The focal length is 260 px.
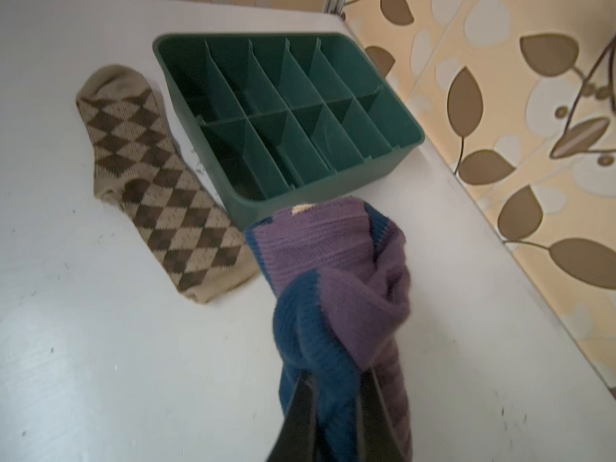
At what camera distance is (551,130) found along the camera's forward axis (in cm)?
36.7

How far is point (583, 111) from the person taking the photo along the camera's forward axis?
33.0 centimetres

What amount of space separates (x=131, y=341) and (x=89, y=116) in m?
0.254

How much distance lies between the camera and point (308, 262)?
0.092m

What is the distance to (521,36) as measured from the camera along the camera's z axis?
365 millimetres

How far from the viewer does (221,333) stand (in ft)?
0.913

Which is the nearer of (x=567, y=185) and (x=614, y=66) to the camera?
(x=614, y=66)

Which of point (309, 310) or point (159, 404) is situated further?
point (159, 404)

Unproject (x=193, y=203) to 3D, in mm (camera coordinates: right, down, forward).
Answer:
(-132, -32, 321)

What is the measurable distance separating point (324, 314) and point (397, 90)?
643 mm

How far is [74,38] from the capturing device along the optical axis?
386mm

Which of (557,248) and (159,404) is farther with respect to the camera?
(557,248)

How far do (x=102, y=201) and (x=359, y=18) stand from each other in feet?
2.171

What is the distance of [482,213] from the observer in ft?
1.581

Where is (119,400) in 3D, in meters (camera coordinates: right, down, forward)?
(-0.157, 0.133, 0.239)

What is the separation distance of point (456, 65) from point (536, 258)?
0.373m

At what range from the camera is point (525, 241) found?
0.446 m
